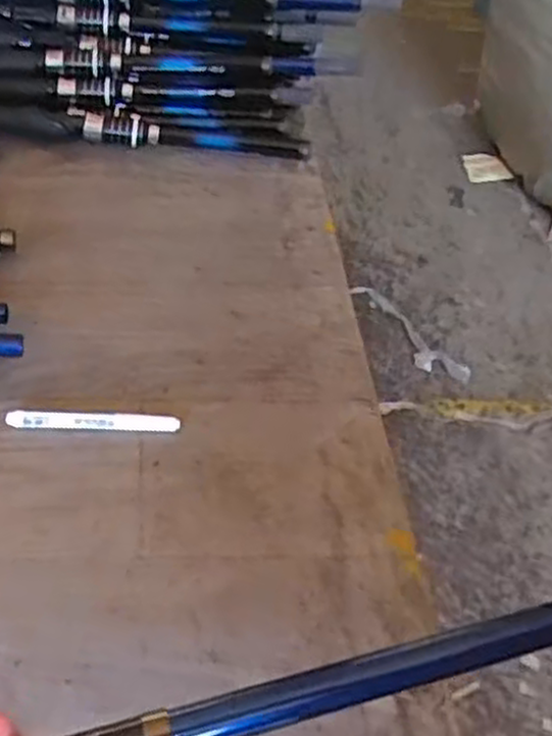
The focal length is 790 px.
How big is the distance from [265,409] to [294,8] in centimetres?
45.5

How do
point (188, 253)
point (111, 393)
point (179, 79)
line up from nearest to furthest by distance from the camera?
point (111, 393)
point (188, 253)
point (179, 79)

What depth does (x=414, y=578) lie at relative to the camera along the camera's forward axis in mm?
509

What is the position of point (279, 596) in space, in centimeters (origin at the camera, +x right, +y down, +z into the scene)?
(0.0, 13.9, 50.0)

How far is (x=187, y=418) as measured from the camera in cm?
57.7

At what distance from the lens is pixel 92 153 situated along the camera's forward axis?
753 mm

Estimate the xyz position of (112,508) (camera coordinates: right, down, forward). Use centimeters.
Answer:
(-10.8, 9.2, 52.2)

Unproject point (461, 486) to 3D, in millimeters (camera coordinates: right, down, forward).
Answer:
(337, 214, 1524)

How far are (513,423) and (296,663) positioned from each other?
4.089 feet

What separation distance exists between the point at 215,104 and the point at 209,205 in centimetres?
13.5

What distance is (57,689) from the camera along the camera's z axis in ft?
1.463

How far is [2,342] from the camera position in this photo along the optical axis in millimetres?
538

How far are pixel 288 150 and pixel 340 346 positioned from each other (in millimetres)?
255

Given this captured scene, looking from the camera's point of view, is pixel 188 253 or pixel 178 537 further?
pixel 188 253

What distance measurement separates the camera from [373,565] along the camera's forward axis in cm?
51.7

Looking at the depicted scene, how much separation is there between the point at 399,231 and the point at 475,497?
0.756m

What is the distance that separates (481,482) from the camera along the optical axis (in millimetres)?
1538

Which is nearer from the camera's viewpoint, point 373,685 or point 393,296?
point 373,685

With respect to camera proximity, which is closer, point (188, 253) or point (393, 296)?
point (188, 253)

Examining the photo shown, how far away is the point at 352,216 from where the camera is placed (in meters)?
1.973

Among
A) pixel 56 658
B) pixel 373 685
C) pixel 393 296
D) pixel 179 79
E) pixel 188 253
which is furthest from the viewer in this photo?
pixel 393 296

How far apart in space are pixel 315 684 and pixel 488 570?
117.4 centimetres

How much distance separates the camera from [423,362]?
5.648 feet
